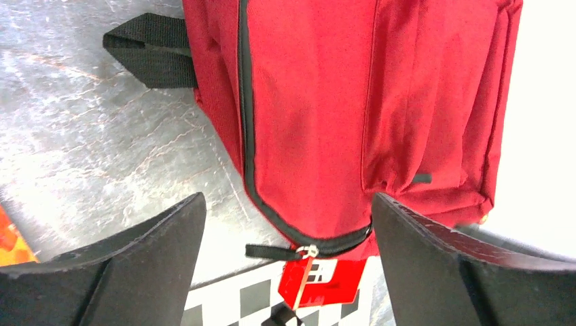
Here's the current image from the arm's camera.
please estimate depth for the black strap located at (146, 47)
Approximately 20.1 cm
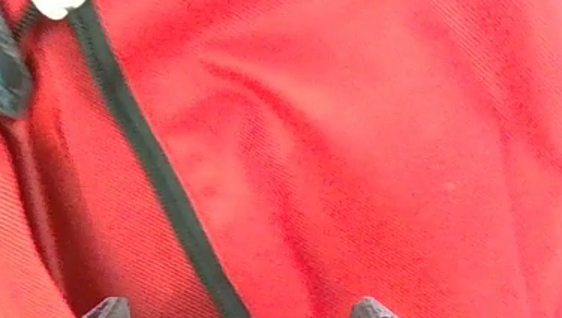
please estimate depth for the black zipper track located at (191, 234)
Approximately 20.0 cm
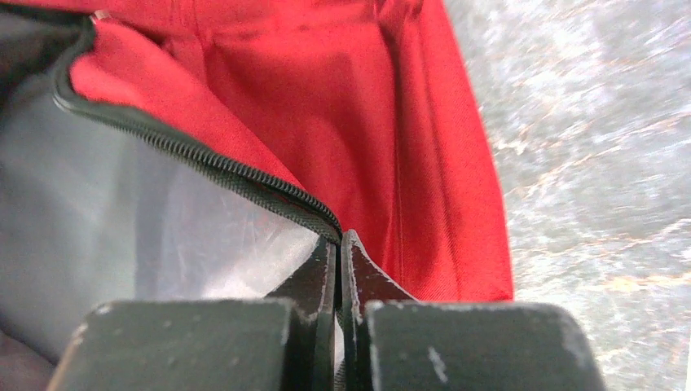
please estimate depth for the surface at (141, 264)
Approximately 28.0 cm
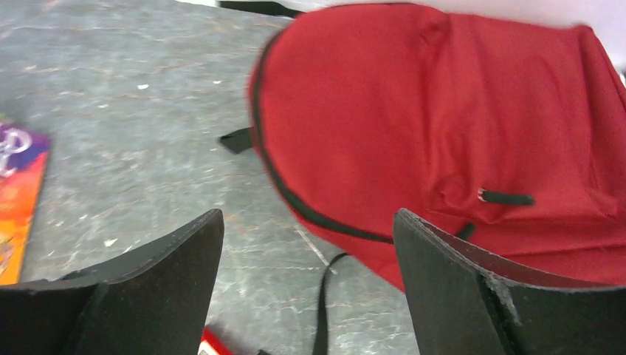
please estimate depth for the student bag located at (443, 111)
Approximately 33.5 cm
